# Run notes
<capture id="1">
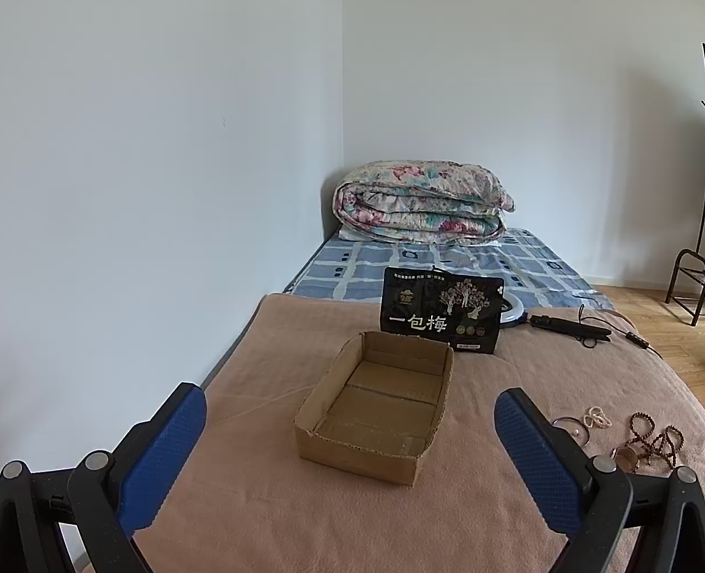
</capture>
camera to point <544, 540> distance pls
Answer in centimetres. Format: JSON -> {"answer_cm": 27.3}
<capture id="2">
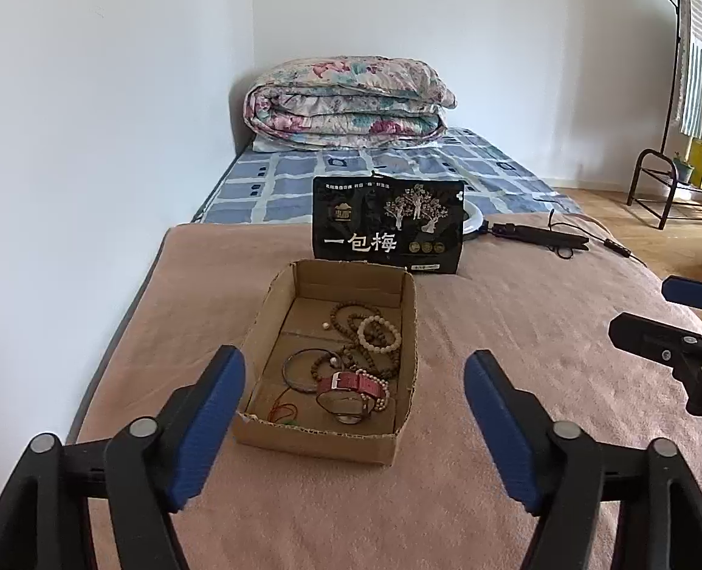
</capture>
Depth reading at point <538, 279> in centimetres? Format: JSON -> {"answer_cm": 58.7}
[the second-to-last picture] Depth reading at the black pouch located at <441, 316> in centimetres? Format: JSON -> {"answer_cm": 65.1}
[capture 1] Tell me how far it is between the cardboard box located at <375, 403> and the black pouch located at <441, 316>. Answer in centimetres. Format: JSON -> {"answer_cm": 22.7}
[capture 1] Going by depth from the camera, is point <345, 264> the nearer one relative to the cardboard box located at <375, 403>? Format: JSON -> {"answer": false}
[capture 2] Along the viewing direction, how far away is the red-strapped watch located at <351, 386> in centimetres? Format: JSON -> {"answer_cm": 33.5}
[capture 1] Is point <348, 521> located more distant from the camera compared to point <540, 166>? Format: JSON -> {"answer": false}
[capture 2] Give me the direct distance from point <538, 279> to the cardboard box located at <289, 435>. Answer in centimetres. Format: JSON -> {"answer_cm": 48.7}
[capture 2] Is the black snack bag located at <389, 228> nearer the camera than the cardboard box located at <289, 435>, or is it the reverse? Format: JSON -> {"answer": "cardboard box"}
